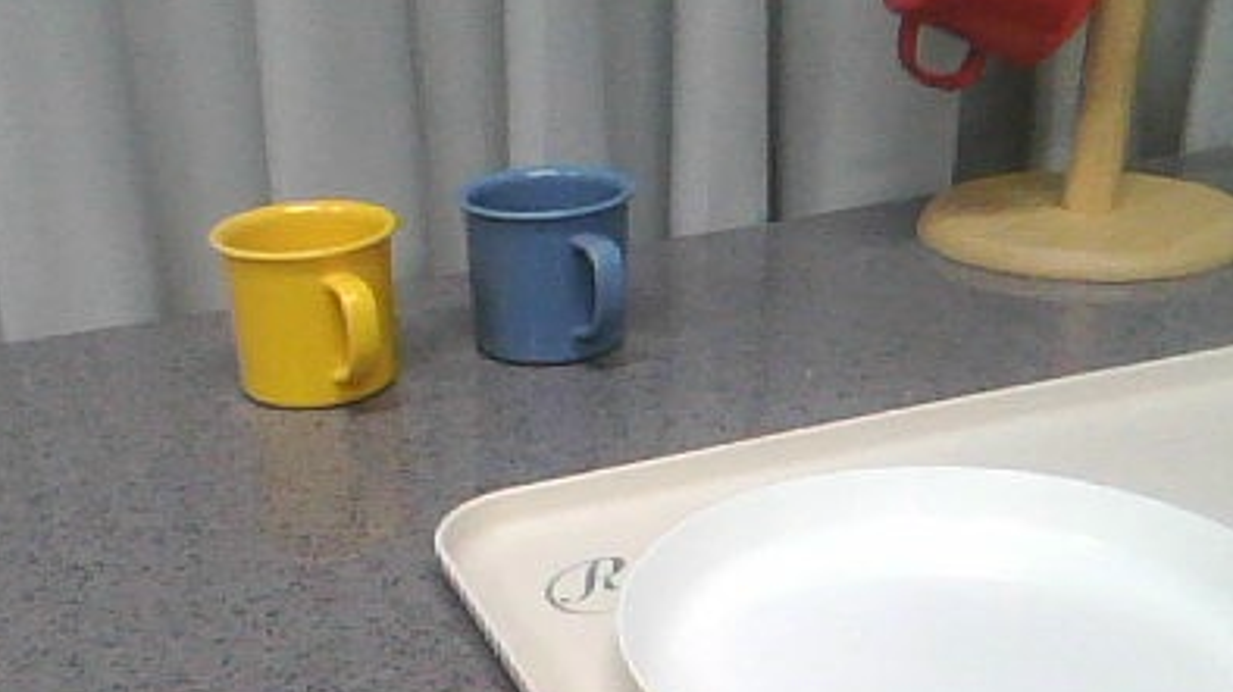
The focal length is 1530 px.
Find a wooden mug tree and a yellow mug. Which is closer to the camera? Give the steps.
Wooden mug tree: at (1106, 220), depth ≈ 73.7 cm
Yellow mug: at (305, 261), depth ≈ 59.9 cm
Comparison: 59.9 < 73.7
Answer: yellow mug
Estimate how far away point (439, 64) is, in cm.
75.7
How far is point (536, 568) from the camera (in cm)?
49.3
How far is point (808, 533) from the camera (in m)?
0.482
